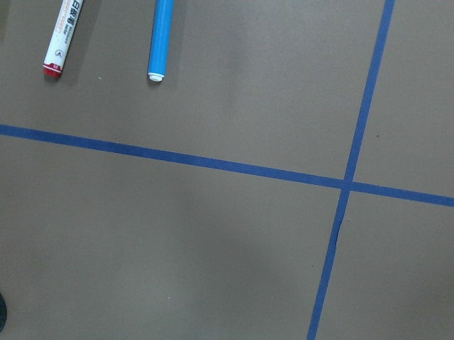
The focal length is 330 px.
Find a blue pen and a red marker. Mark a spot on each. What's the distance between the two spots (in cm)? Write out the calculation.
Blue pen: at (157, 57), depth ≈ 30.8 cm
Red marker: at (64, 31), depth ≈ 29.9 cm
Difference across the image ≈ 8.6 cm
Depth difference = 30.8 − 29.9 = 0.9 cm
Distance = √(difference across the image² + depth difference²) = √(8.6² + 0.9²) = 8.6 cm
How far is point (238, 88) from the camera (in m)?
0.330
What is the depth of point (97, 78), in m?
0.319
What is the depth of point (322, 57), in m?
0.331
